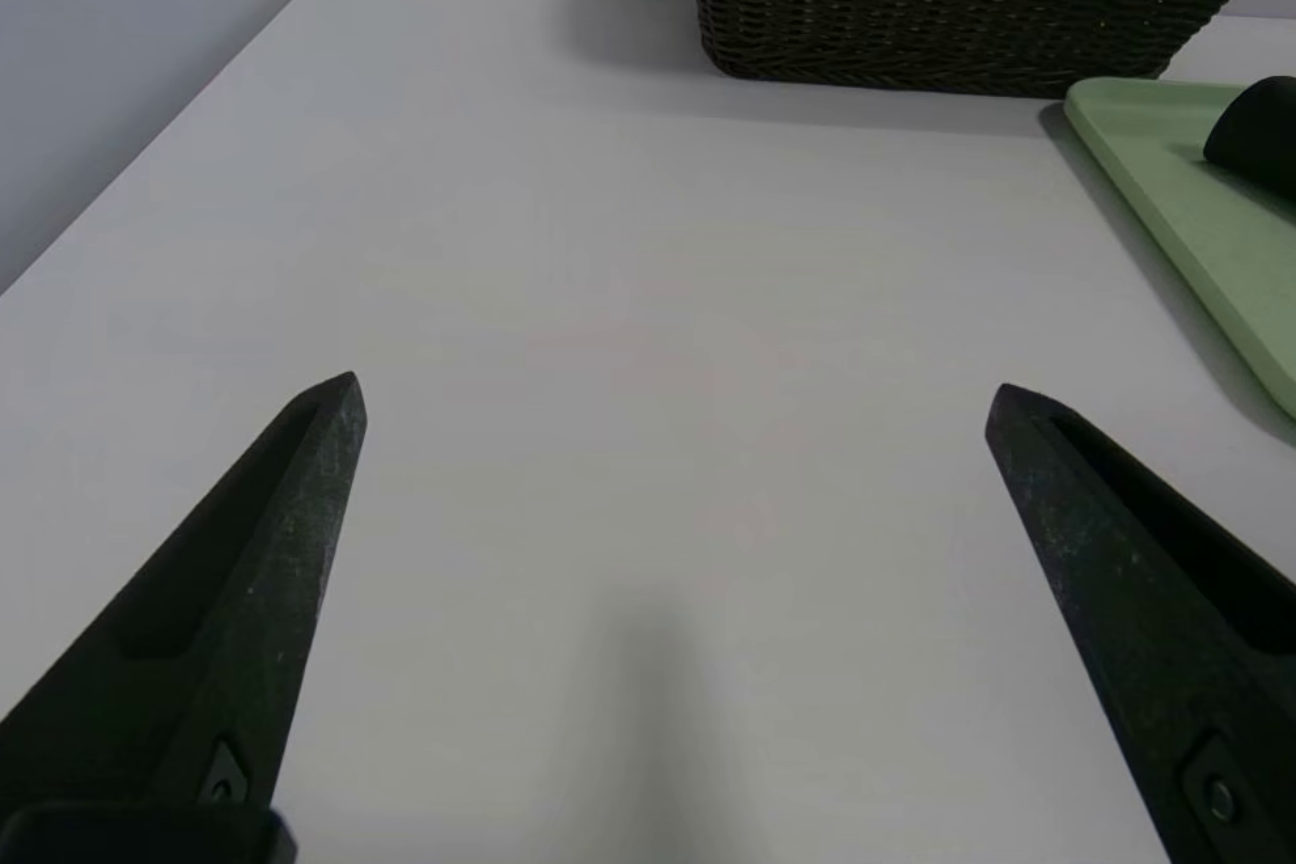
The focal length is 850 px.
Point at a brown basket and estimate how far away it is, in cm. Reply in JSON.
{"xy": [939, 20], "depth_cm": 40.6}
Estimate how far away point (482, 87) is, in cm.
42.6
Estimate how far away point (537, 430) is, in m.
0.25
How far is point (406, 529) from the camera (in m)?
0.22
